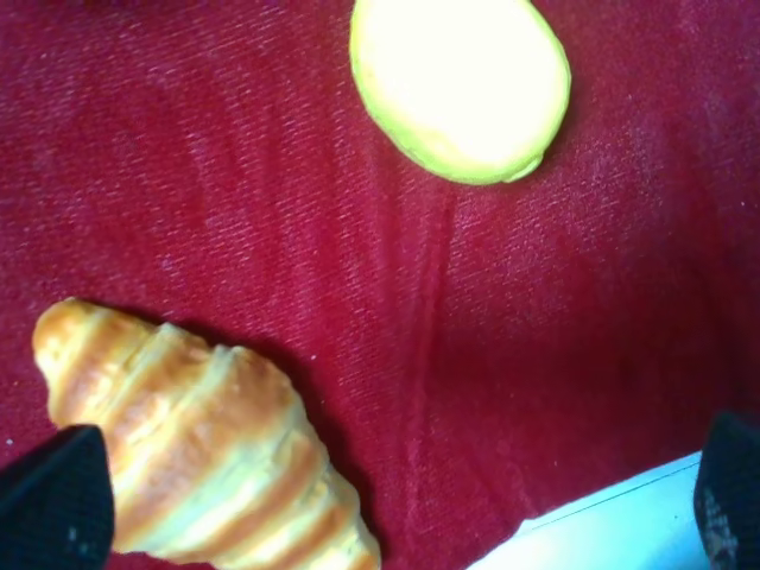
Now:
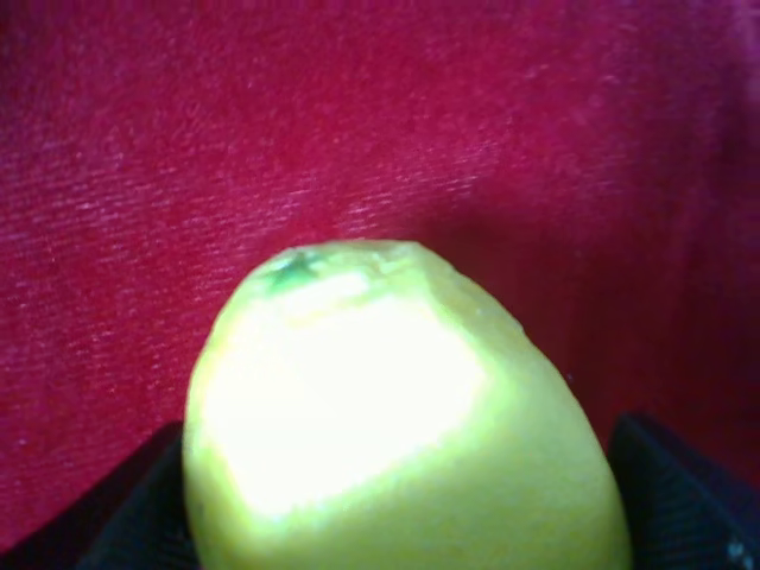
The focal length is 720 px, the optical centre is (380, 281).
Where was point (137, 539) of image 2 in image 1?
on the gripper
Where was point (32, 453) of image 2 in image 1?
[259, 211]
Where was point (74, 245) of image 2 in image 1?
[272, 47]
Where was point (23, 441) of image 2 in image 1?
[252, 203]
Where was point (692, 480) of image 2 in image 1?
on the gripper
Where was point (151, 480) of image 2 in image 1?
on the gripper
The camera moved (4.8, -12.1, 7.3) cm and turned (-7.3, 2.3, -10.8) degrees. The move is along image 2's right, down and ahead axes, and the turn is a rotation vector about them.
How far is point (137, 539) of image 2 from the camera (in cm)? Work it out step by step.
Same point in image 1: it moves with the camera, so can't triangulate
Estimated depth ≈ 8.8 cm
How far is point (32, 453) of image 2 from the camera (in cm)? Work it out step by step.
Same point in image 1: (259, 211)
Lens distortion: small
Corrected for the turn = (259, 211) rotated by (7.3, -2.3, 10.8) degrees = (251, 91)
Shift in y = 91 − 453 = -362 px
Pixels from centre = 91 − 281 = -190 px
Depth = (focal length × move down − pixels from centre × move ahead) / shift = (720 × (-12.1) − (-190) × 7.3) / (-362) = (-8712 − (-1387)) / (-362) = -7325 / (-362) = 20.2 cm
